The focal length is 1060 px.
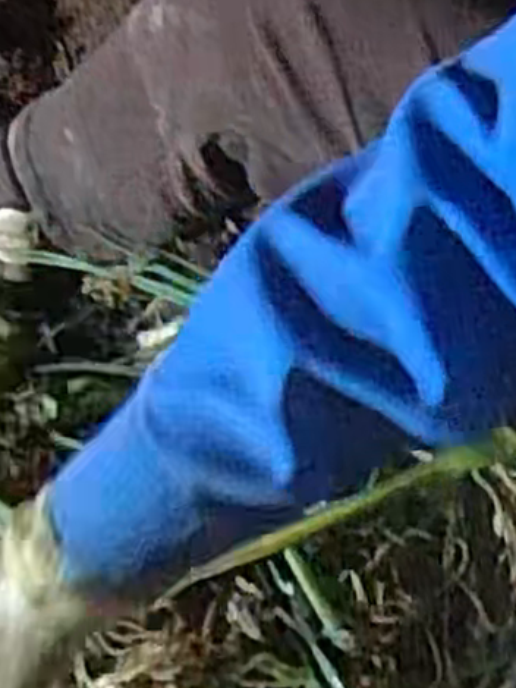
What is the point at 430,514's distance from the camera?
0.72 m

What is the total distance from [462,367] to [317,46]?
0.20 meters

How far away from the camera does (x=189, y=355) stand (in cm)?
43.8

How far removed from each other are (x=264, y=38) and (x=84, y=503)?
24.6 cm

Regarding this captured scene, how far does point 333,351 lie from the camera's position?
0.41m

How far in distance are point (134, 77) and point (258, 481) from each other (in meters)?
0.34

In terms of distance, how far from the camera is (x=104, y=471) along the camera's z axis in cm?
43.7

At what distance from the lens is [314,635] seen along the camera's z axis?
2.221ft

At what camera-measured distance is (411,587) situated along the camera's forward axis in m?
0.70

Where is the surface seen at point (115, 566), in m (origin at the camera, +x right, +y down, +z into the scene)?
(-0.055, 0.085, 0.431)

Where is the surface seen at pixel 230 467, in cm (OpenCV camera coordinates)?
(-1.0, 4.6, 42.1)

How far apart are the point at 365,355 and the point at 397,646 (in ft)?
1.07

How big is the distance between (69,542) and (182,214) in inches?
11.18

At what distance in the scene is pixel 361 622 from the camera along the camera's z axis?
679 mm

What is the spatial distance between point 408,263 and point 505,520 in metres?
0.38

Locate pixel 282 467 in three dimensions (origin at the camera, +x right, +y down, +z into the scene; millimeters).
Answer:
(10, 46, 418)

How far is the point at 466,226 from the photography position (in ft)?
1.27

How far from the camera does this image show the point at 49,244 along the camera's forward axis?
84.3 cm
